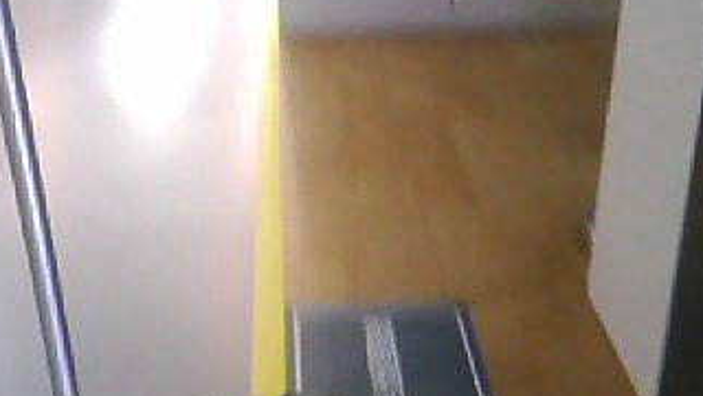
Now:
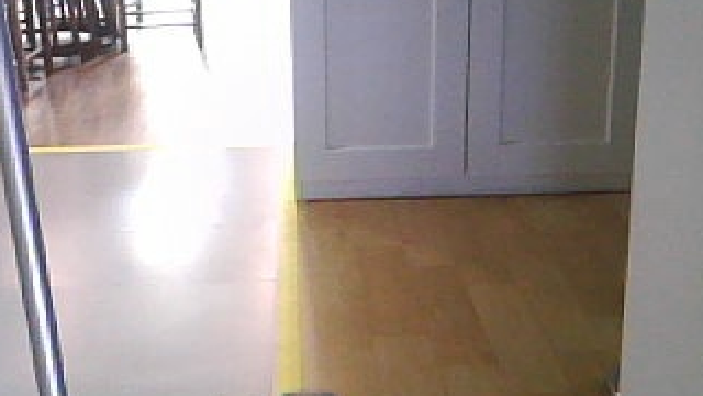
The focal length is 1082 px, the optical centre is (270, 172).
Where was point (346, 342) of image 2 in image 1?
[327, 177]
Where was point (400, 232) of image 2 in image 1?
[385, 70]
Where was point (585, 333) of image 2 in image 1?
[564, 171]
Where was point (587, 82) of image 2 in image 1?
out of view
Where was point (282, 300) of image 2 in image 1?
[265, 136]
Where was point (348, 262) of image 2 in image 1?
[331, 100]
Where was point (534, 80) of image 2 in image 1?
out of view
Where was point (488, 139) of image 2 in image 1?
out of view
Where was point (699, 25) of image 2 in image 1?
out of view
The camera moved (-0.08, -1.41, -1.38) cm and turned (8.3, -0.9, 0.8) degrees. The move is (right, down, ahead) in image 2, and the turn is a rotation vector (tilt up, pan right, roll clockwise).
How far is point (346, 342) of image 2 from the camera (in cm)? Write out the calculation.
Match in image 1: (327, 177)
Lens distortion: small
Without the rotation = (327, 177) rotated by (-8.3, 0.9, -0.8) degrees = (346, 334)
Shift in y = 334 − 342 = -8 px, too small to triangulate
Depth by eye ≈ 223.2 cm
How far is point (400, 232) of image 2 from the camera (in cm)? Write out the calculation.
Match in image 1: (385, 70)
Lens distortion: small
Without the rotation = (385, 70) rotated by (-8.3, 0.9, -0.8) degrees = (402, 225)
Shift in y = 225 − 232 = -7 px, too small to triangulate
Depth by eye ≈ 278.1 cm
